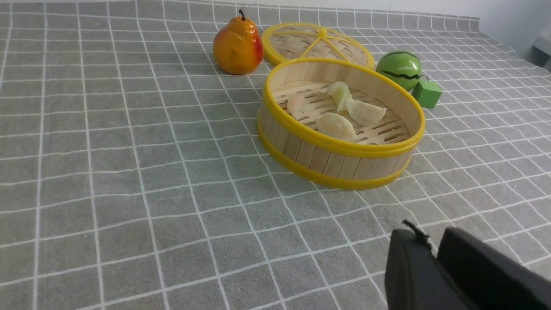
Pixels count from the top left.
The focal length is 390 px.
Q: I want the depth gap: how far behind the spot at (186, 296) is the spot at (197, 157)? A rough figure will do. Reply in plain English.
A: Close to 136 mm.
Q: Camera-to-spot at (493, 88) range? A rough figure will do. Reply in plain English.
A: Its depth is about 863 mm.
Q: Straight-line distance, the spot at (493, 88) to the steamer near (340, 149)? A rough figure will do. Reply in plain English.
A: Around 598 mm, point to point.
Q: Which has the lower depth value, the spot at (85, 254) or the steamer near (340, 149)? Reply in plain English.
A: the spot at (85, 254)
